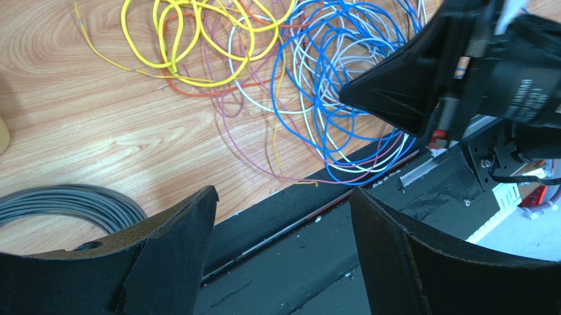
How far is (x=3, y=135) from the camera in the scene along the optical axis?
0.583 feet

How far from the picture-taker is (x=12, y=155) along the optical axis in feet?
0.61

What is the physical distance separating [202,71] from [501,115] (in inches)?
8.52

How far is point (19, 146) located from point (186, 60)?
128 millimetres

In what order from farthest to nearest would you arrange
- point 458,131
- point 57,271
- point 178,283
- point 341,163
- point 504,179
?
point 504,179 > point 341,163 > point 458,131 > point 178,283 > point 57,271

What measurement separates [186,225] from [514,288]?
0.09m

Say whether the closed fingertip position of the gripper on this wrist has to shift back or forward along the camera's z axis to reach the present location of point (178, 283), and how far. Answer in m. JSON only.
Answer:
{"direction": "back", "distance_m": 0.053}

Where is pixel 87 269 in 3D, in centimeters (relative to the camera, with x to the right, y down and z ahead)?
(-3.7, 2.0, 5.2)

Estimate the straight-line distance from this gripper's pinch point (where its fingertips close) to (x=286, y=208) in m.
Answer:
0.11

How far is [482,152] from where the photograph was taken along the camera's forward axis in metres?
0.34

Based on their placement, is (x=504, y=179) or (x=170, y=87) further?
(x=504, y=179)

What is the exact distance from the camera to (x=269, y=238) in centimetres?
25.4

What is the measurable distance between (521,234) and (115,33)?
0.51 meters

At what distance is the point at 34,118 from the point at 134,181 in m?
0.08

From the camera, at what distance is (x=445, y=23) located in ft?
0.52

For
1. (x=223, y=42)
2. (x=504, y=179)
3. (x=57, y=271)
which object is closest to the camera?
(x=57, y=271)

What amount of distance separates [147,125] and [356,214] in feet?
0.56

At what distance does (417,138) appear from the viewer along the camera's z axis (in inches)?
12.64

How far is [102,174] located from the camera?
20.5 cm

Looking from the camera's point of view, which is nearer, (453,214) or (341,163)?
(341,163)

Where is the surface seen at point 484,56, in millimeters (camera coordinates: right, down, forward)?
(105, -55, 147)

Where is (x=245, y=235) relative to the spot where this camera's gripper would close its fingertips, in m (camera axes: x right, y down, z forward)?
(-0.033, 0.046, 0.098)

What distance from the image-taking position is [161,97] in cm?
22.2

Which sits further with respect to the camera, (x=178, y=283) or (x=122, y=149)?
(x=122, y=149)

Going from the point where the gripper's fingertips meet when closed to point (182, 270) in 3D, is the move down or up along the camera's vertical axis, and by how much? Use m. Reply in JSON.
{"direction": "down", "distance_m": 0.020}

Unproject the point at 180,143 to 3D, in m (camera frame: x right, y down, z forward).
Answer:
(-0.082, -0.013, 0.226)

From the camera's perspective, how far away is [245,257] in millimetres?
244
